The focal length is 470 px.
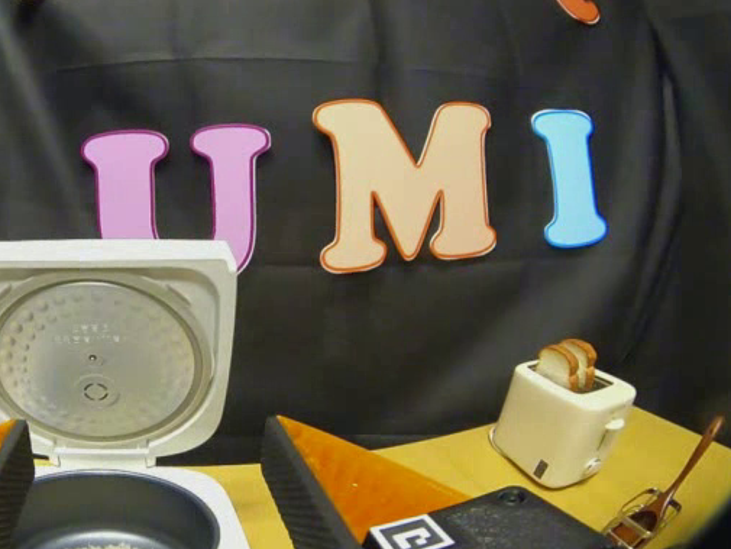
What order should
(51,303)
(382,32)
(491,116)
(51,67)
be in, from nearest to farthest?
1. (51,303)
2. (51,67)
3. (382,32)
4. (491,116)

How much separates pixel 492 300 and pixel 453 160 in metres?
0.299

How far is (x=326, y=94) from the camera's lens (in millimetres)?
704

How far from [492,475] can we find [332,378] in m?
0.355

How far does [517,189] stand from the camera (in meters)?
0.864

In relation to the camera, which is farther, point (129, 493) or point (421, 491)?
point (129, 493)

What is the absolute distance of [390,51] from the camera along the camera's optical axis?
74.3 cm

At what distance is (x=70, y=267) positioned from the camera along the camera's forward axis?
27.7 cm

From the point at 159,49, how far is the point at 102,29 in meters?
0.118

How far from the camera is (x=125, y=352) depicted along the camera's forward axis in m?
0.323

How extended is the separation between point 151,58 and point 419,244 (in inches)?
22.59

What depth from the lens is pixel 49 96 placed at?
577 millimetres

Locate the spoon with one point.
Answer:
(688,461)

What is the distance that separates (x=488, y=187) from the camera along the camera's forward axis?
84.2 cm

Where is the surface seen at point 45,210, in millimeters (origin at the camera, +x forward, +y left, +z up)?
(605, 508, 113)

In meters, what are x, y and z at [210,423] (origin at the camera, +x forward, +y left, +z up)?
(0.376, 0.124, -0.152)

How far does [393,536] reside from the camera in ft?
0.281

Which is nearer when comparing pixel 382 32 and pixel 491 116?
pixel 382 32
